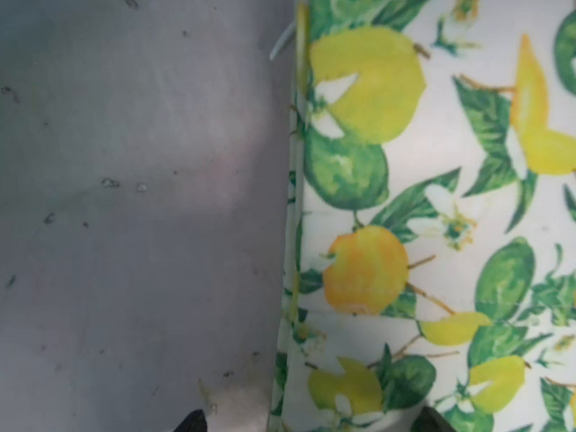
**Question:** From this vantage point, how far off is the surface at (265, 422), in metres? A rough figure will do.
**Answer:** 0.10

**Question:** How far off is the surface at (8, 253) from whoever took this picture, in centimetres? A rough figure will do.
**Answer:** 9

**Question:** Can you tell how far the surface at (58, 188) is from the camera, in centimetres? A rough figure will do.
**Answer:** 9

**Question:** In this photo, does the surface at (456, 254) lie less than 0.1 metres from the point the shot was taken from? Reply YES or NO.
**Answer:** YES

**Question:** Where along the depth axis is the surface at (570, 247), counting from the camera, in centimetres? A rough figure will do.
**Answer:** 8

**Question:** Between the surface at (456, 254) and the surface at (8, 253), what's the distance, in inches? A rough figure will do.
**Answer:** 5

